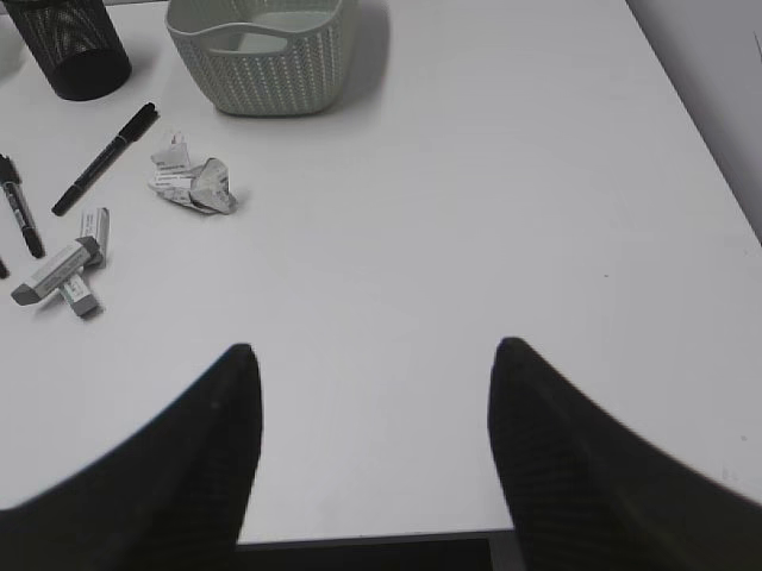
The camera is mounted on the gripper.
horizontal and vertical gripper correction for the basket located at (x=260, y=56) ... Left by 0.087m and up by 0.029m
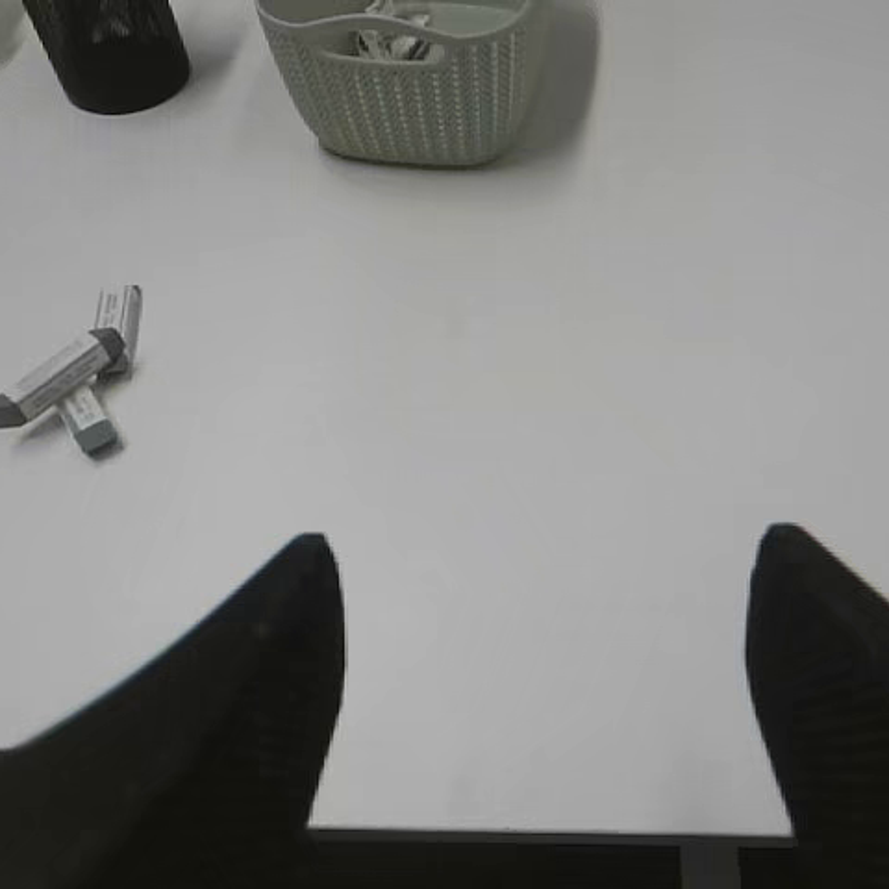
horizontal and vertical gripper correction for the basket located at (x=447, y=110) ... Left by 0.047m and up by 0.018m
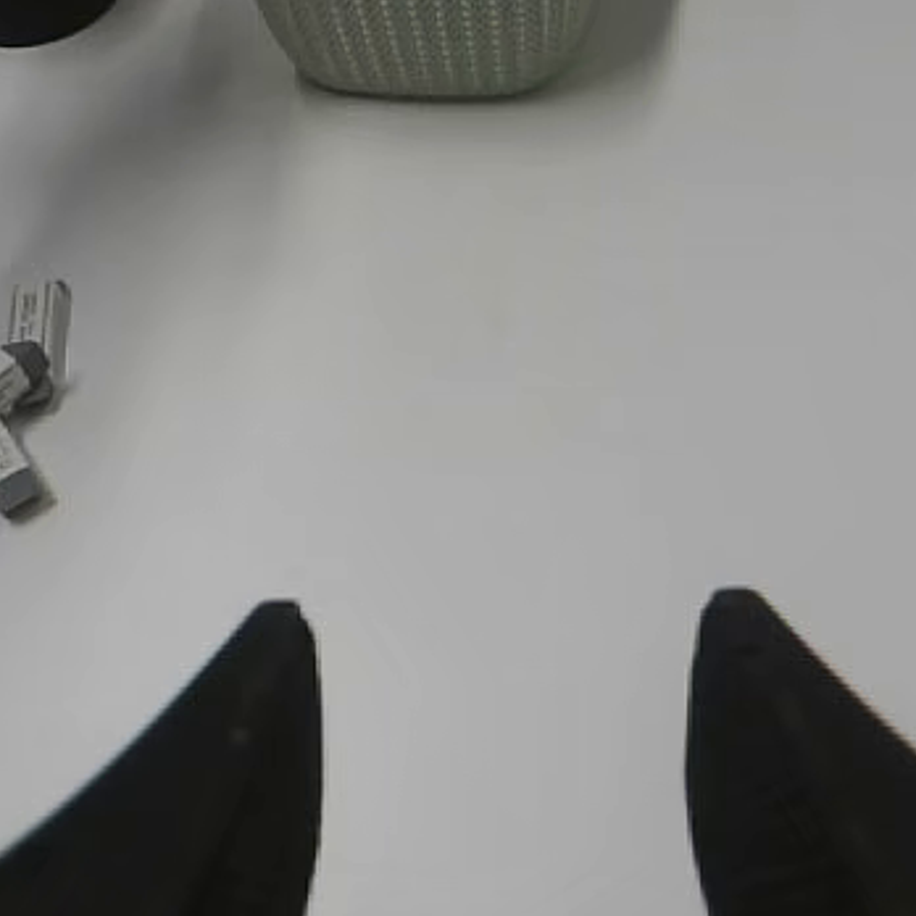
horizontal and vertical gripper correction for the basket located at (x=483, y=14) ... Left by 0.002m and up by 0.012m
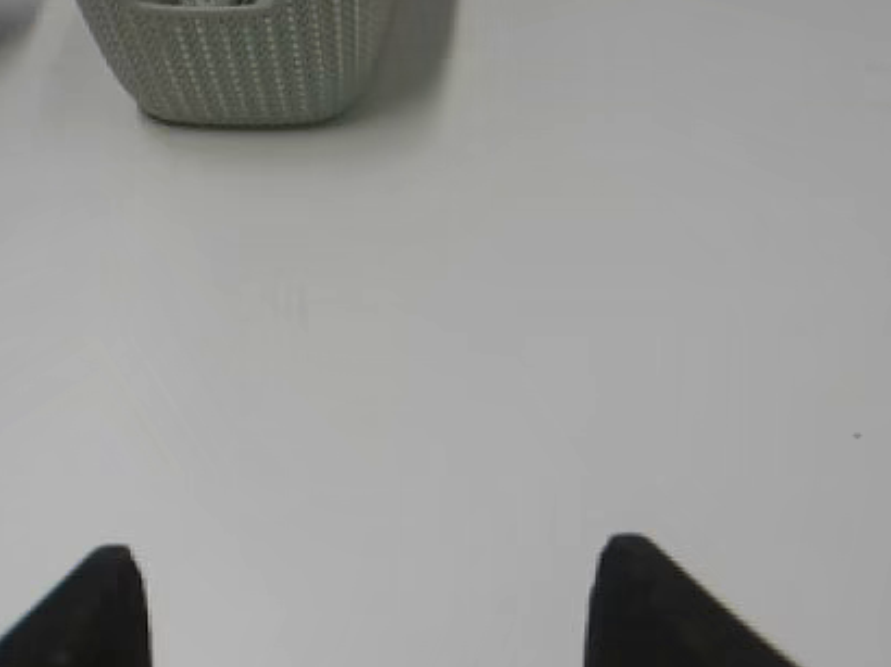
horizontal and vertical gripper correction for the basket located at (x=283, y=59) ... Left by 0.033m and up by 0.013m
